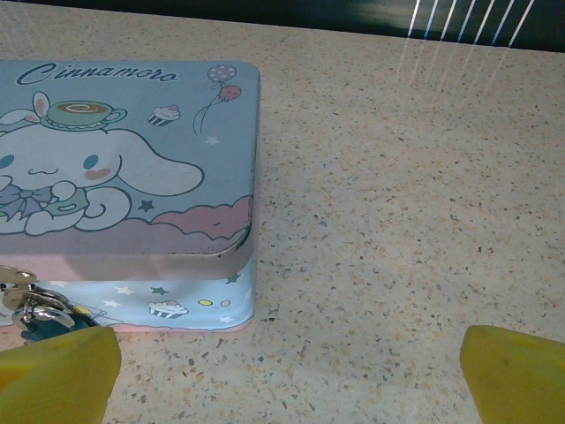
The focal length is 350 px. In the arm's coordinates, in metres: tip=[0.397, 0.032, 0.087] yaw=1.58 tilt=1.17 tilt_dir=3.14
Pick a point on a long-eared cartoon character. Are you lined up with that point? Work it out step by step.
Long-eared cartoon character: pixel (57, 159)
Going straight down, the gripper lands at: (283, 408)
Error right in the picture ≈ -0.094 m
Error up in the picture ≈ 0.075 m
Picture right, in the arm's axes = (cos(yaw), sin(yaw)) = (cos(1.58), sin(1.58)) = (-0.009, 1.000)
Picture up, in the arm's axes = (-sin(yaw), cos(yaw)) = (-1.000, -0.009)
Move = error right × picture right + error up × picture up = -0.094 × (-0.009, 1.000) + 0.075 × (-1.000, -0.009) = (-0.074, -0.095) m
Target = tip + move = (0.397, 0.032) + (-0.074, -0.095) = (0.323, -0.063) m
Distance to move = √((-0.074)² + (-0.095)²) = 0.120 m
Lined up (within 0.02 m)? 0.120 ≥ 0.02, so no
